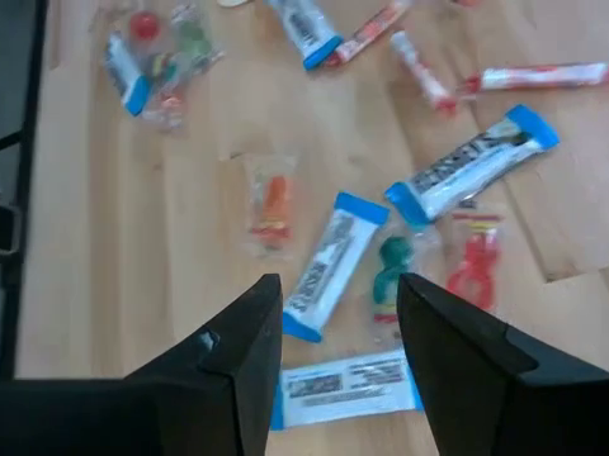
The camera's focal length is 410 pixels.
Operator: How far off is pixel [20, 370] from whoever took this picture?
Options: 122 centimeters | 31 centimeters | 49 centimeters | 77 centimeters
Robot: 31 centimeters
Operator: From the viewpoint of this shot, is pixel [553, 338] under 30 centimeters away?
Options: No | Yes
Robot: Yes
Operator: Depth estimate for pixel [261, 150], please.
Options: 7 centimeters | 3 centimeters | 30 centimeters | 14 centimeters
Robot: 30 centimeters
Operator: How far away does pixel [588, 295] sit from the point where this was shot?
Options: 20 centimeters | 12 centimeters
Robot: 20 centimeters
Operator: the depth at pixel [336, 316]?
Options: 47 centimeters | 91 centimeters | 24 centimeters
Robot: 24 centimeters
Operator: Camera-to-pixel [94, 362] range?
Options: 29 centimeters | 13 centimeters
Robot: 29 centimeters
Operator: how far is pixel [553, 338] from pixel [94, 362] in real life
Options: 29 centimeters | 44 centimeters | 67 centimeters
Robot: 29 centimeters
